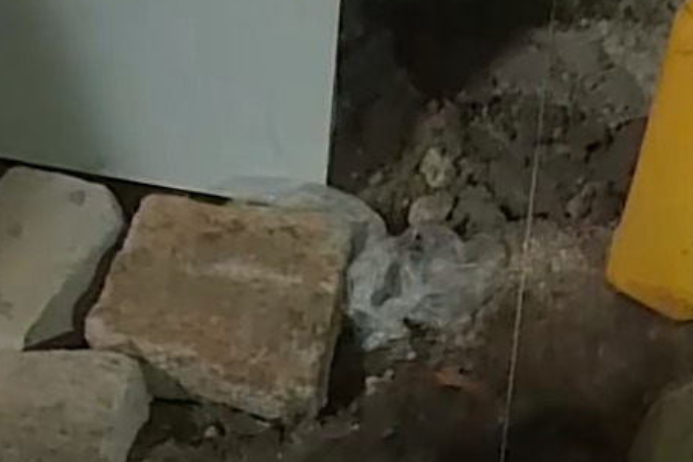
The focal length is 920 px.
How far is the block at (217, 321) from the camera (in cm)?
81.2
